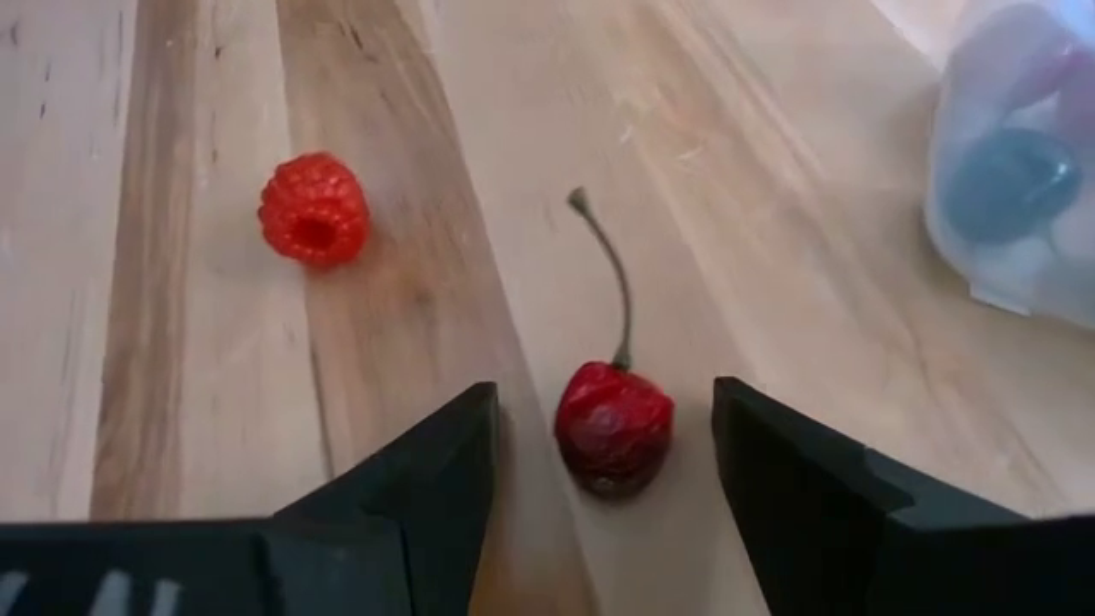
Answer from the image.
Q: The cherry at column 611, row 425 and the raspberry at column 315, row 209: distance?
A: 0.076 m
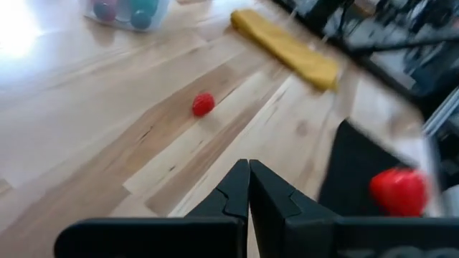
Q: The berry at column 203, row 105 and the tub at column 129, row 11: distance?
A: 0.153 m
